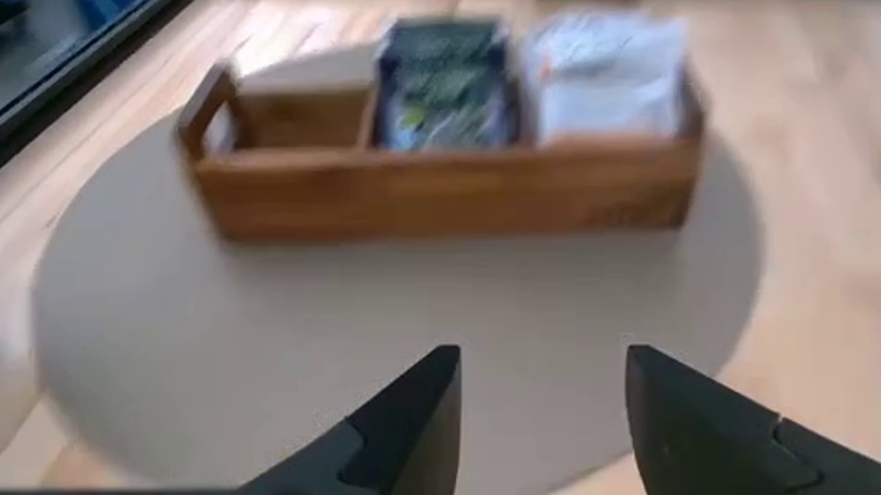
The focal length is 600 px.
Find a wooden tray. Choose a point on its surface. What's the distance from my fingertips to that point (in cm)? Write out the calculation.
Where the fingertips would meet: pixel (547, 376), depth ~ 11.0 cm
Wooden tray: pixel (293, 181), depth ~ 27.7 cm
Forward = object depth - fingertip depth = 27.7 - 11.0 = 16.7 cm
Right of the fingertips ~ -10.3 cm
Down from the fingertips ~ -6.1 cm
Total distance = sqrt(forward**2 + right**2 + down**2) = sqrt(16.7**2 + (-10.3)**2 + (-6.1)**2) = 20.5 cm
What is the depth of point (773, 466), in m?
0.06
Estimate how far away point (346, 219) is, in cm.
29.3
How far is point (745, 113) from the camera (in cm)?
37.9
